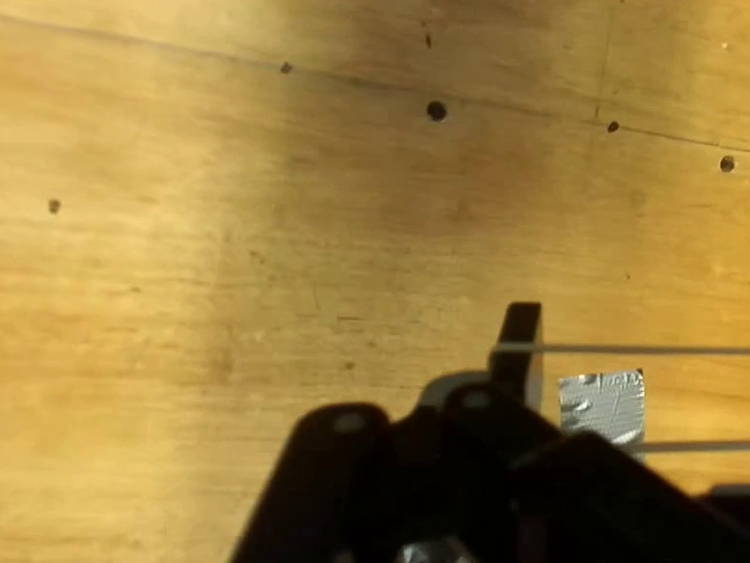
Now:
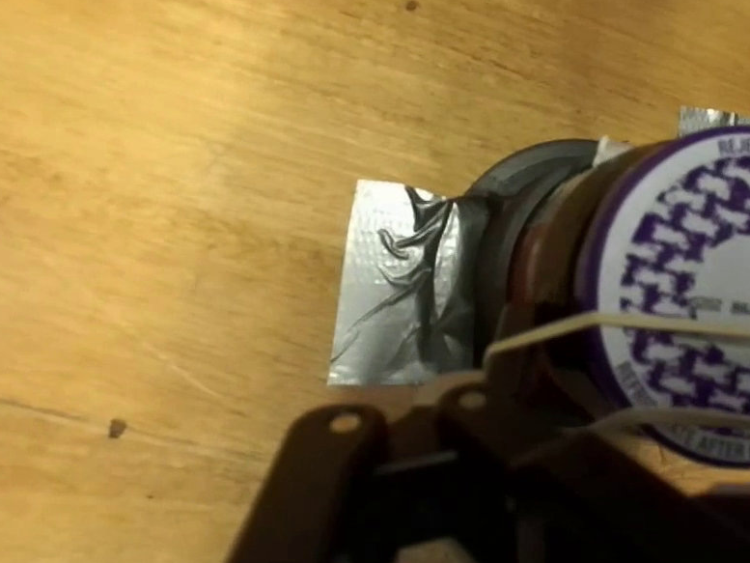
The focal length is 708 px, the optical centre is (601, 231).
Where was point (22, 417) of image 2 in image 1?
out of view
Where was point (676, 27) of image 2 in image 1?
[548, 324]
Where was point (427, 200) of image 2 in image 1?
hidden
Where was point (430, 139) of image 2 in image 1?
hidden
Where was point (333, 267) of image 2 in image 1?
hidden
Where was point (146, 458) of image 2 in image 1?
out of view
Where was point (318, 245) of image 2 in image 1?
hidden
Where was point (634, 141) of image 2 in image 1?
hidden
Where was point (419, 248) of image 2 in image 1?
hidden
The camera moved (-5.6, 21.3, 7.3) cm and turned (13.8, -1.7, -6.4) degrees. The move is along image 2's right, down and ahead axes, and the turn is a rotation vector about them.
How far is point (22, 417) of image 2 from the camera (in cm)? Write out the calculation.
Same point in image 1: out of view, so can't triangulate
Depth by eye: about 21.5 cm
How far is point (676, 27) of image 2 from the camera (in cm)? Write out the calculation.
Same point in image 1: (548, 324)
Lens distortion: small
Corrected for the turn = (548, 324) rotated by (-13.8, 1.7, 6.4) degrees = (546, 500)
Parallax in y = 500 - 27 = 473 px
Pixels from centre = 500 - 231 = 269 px
Depth = (focal length * move down - pixels from centre * move ahead) / parallax = (708 * 21.3 - 269 * 7.3) / 473 = (15080.4 - 1963.7) / 473 = 13116.7 / 473 = 27.7 cm
